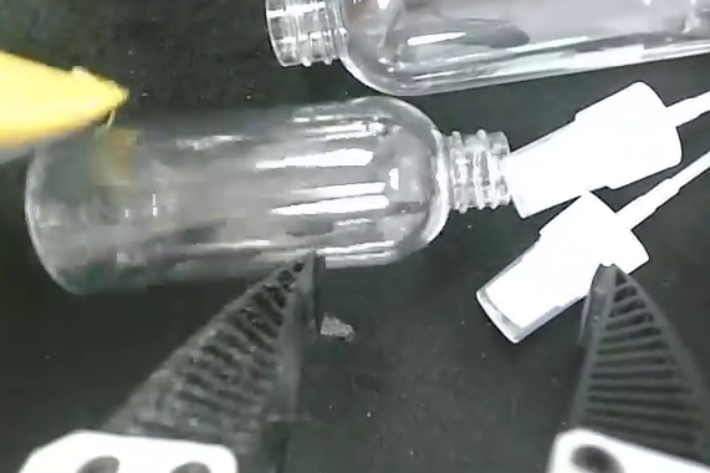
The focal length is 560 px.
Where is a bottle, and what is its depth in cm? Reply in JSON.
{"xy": [356, 181], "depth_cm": 13.7}
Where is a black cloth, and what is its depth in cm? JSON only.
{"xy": [428, 411], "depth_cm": 16.8}
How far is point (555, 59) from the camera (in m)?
0.134
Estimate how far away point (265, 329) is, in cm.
10.5
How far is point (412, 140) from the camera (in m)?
0.136
